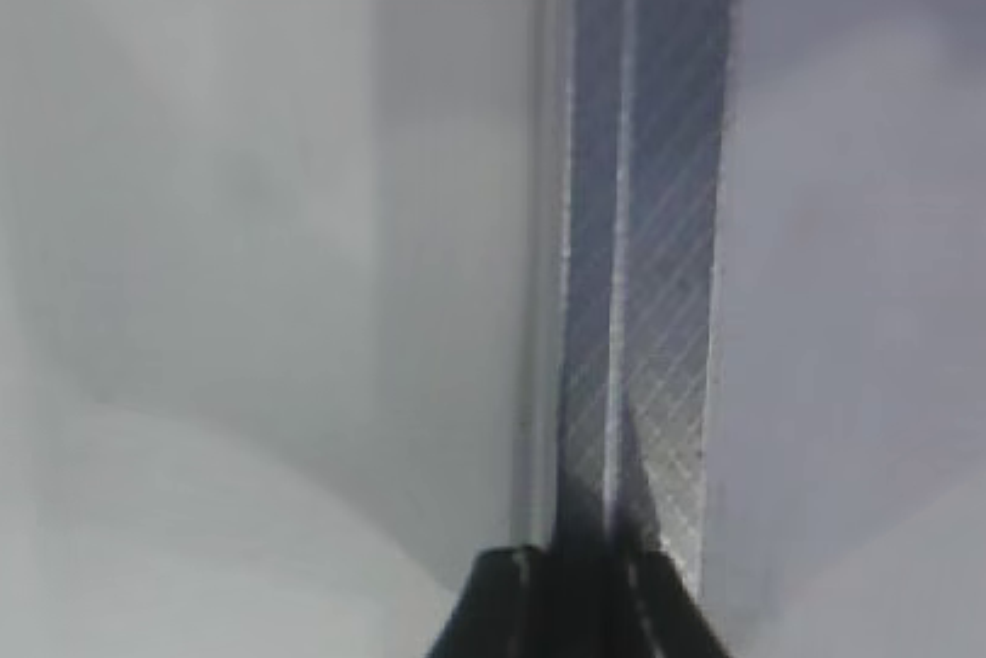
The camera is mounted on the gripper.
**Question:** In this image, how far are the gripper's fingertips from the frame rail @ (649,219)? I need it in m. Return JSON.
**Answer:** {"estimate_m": 0.044}

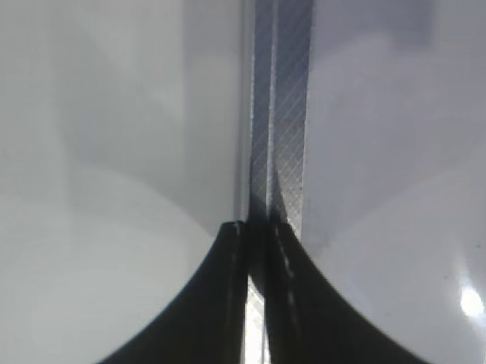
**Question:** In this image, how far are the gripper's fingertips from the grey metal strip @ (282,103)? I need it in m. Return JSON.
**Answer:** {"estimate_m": 0.044}

